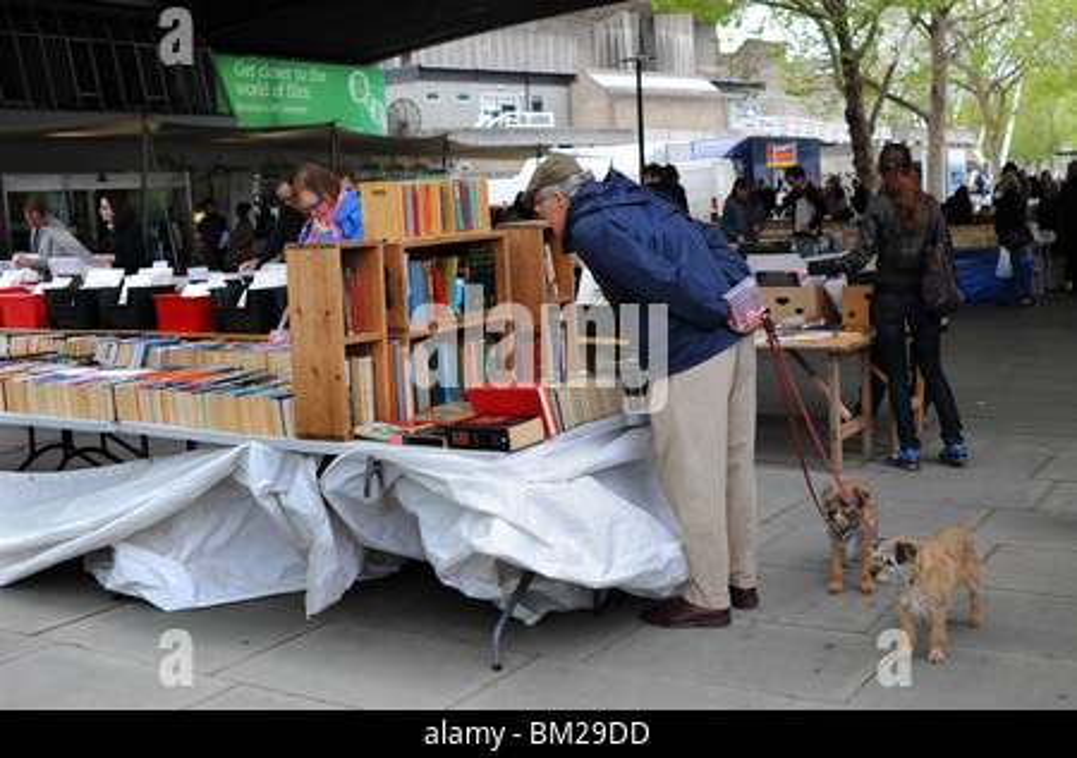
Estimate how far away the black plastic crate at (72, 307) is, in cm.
740.6
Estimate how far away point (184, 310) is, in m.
6.988
